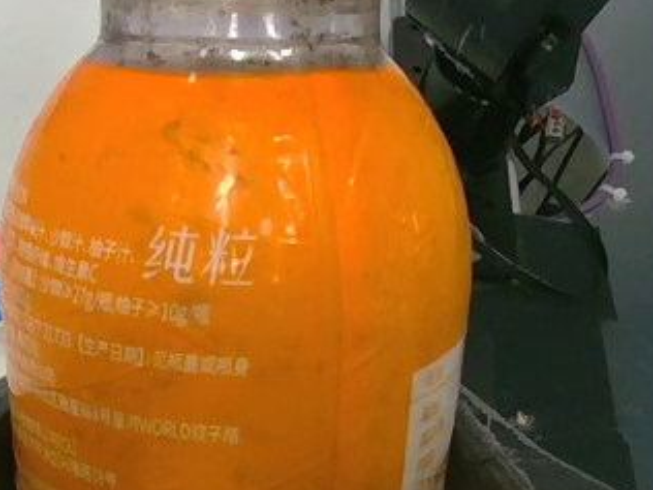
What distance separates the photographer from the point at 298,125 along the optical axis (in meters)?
0.095

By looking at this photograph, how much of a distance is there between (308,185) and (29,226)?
0.106 feet

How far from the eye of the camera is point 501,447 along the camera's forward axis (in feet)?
0.364

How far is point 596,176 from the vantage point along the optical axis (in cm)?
56.7

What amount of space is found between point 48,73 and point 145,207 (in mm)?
457

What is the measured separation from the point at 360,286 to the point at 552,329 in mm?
412

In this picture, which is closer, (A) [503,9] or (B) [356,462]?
(B) [356,462]

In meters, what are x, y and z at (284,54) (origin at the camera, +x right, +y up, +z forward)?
(-0.005, 0.020, 0.097)

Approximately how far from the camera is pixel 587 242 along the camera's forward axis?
0.530 m

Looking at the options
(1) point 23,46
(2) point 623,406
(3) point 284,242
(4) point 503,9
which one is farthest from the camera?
(1) point 23,46

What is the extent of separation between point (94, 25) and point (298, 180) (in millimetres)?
489

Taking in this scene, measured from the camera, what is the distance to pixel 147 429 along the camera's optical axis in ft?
0.314

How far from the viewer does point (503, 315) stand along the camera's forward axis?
1.586 ft

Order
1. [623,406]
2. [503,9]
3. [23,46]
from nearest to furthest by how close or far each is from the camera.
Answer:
[503,9]
[623,406]
[23,46]

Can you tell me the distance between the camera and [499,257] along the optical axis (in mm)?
493

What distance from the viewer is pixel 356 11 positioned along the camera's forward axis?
101 millimetres

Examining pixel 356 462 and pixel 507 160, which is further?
pixel 507 160

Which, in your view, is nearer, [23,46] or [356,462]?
[356,462]

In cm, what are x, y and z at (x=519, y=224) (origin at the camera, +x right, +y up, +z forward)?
(11.1, 1.1, 52.6)

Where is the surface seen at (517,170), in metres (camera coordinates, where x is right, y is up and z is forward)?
(0.116, 0.045, 0.560)

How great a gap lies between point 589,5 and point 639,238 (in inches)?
6.66

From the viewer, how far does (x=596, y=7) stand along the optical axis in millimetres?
435
